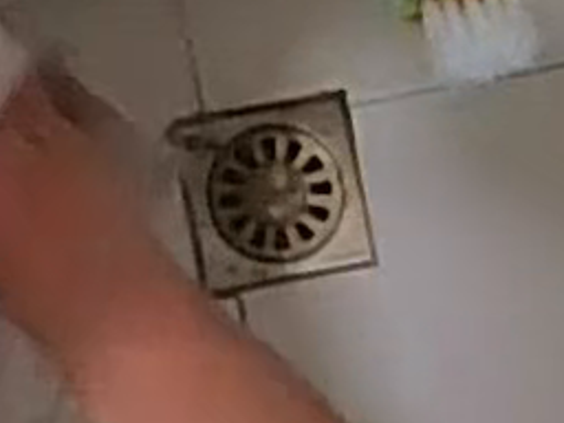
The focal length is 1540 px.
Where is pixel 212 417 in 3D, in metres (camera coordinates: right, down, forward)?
(-0.018, 0.053, 0.401)

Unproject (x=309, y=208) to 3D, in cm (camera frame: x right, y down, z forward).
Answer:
(1.6, -0.2, 89.7)

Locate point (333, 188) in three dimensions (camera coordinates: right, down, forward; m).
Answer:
(0.030, -0.014, 0.895)

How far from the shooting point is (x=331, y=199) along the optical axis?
89.5 centimetres

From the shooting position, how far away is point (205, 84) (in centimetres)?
88.8

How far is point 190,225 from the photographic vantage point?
0.891 meters

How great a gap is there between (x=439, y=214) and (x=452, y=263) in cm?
2.9

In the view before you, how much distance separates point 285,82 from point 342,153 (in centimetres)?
5.3

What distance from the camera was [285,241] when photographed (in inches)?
35.35

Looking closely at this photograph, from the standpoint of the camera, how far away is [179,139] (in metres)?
0.888

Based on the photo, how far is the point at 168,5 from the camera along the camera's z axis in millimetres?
876

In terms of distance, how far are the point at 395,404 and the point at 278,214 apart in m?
0.128

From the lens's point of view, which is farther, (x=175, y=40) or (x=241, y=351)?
(x=175, y=40)

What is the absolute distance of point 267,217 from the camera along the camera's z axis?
89.7cm

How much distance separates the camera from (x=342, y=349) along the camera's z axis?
2.951ft

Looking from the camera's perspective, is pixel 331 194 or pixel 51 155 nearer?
pixel 51 155

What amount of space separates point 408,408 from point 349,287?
7.7 centimetres

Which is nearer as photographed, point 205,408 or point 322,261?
point 205,408

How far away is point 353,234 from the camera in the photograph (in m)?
0.895
